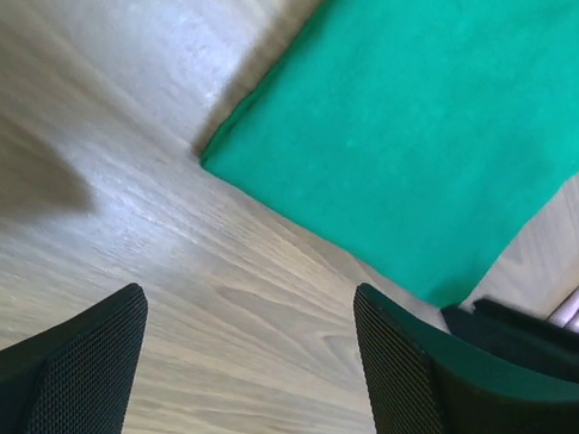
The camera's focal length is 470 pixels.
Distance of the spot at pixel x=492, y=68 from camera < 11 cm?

No.

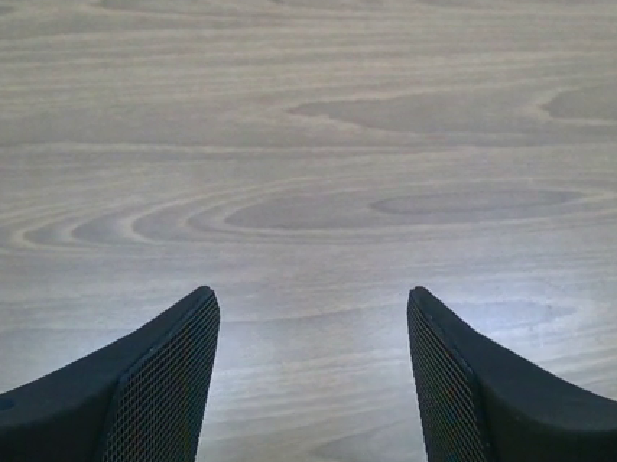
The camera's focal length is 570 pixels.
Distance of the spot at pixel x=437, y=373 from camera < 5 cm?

No.

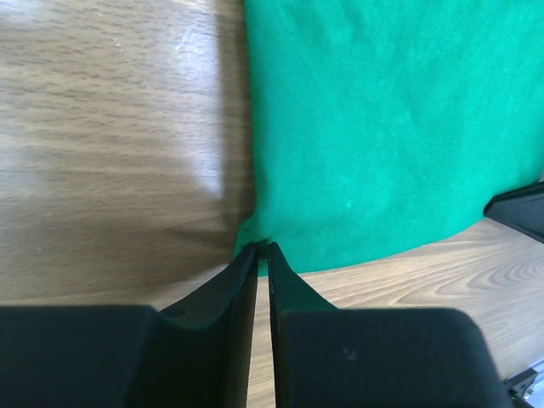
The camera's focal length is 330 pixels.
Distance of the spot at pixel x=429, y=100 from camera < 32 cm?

Yes.

